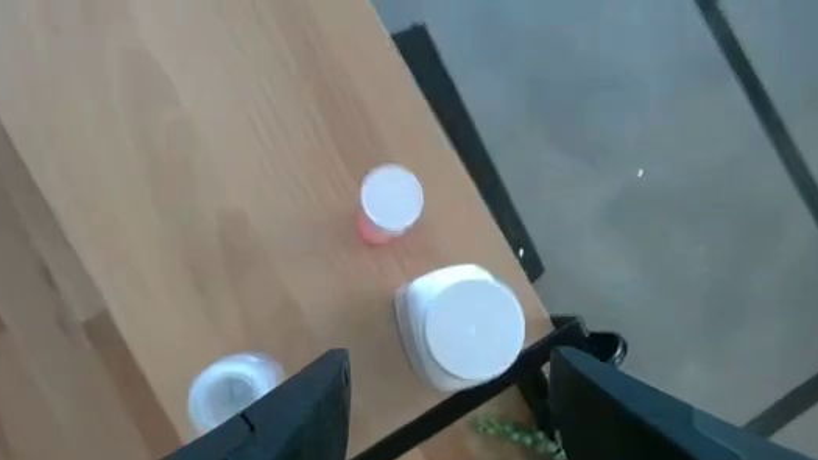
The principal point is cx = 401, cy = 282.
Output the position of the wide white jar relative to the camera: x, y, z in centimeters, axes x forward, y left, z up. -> 18.4, -1.8, -1.7
